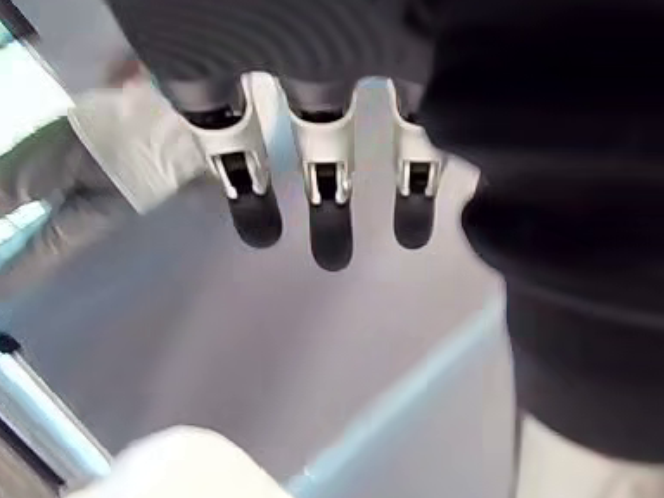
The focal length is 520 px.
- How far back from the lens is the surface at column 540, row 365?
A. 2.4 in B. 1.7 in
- A. 2.4 in
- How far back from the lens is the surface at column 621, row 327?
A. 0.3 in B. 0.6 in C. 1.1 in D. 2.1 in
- D. 2.1 in
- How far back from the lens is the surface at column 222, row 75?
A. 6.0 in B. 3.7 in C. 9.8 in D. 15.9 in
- B. 3.7 in
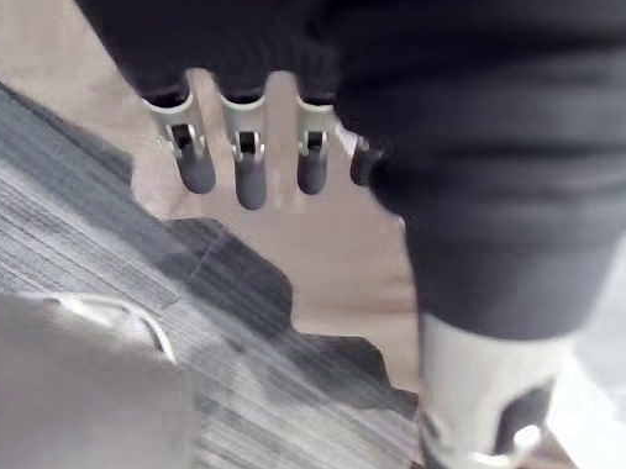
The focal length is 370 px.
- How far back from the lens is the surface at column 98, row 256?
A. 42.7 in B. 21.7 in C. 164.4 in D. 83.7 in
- B. 21.7 in
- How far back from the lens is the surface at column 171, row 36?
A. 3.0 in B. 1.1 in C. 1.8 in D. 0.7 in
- A. 3.0 in
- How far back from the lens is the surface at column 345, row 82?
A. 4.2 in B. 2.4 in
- B. 2.4 in
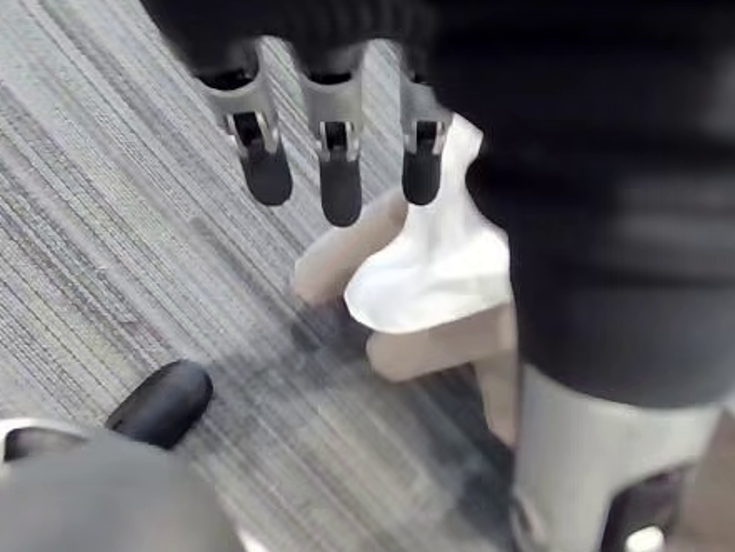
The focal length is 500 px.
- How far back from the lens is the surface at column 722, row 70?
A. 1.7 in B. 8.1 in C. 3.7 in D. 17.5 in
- A. 1.7 in
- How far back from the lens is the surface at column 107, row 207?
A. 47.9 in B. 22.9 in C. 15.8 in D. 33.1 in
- B. 22.9 in
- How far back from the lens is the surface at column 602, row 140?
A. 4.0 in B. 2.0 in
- B. 2.0 in
